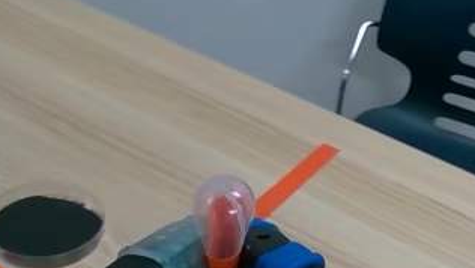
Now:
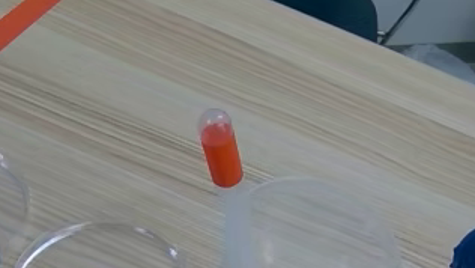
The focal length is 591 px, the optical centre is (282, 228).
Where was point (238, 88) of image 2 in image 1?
[459, 252]
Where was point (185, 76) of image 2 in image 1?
[416, 239]
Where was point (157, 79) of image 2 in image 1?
[393, 240]
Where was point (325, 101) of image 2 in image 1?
out of view
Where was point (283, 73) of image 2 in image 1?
out of view
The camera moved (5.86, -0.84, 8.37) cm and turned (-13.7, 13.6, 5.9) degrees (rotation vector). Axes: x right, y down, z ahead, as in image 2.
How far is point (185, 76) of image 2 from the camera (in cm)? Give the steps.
Match in image 1: (416, 239)
Lens distortion: small
With the camera's turn undone = (416, 239) rotated by (13.7, -13.6, -5.9) degrees = (268, 90)
Shift in x = 268 - 185 = 83 px
Pixels from centre = 268 - 282 = -14 px
Depth = (focal length * move right - pixels from centre * move ahead) / shift = (591 * 5.86 - (-14) * 8.37) / 83 = (3463.26 - (-117.18)) / 83 = 3580.44 / 83 = 43.1 cm
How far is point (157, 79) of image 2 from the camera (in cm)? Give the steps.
Match in image 1: (393, 240)
Lens distortion: small
With the camera's turn undone = (393, 240) rotated by (13.7, -13.6, -5.9) degrees = (245, 93)
Shift in x = 245 - 157 = 88 px
Pixels from centre = 245 - 282 = -37 px
Depth = (focal length * move right - pixels from centre * move ahead) / shift = (591 * 5.86 - (-37) * 8.37) / 88 = (3463.26 - (-309.69)) / 88 = 3772.95 / 88 = 42.9 cm
